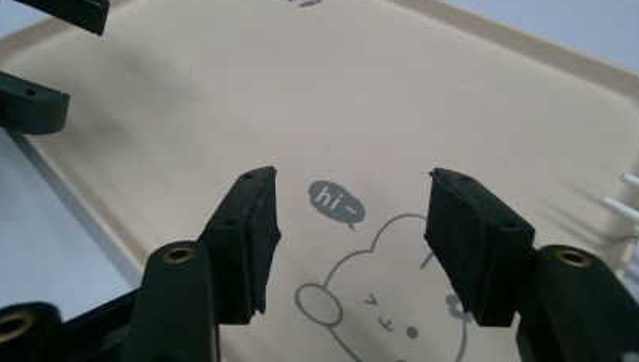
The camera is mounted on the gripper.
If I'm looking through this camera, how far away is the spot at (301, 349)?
0.135 meters, roughly.

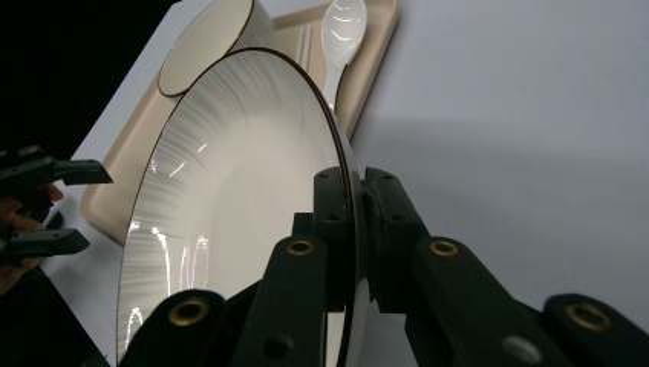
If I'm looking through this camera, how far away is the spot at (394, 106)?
0.222 meters, roughly.

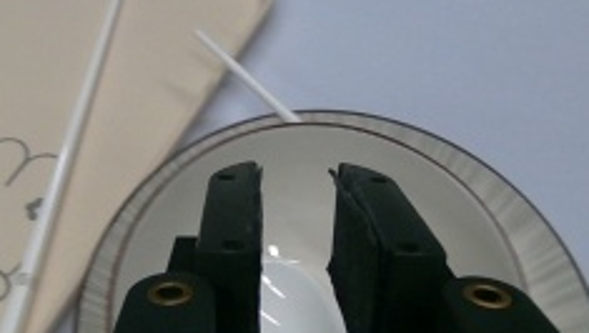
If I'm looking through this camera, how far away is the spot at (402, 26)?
0.316 meters, roughly.

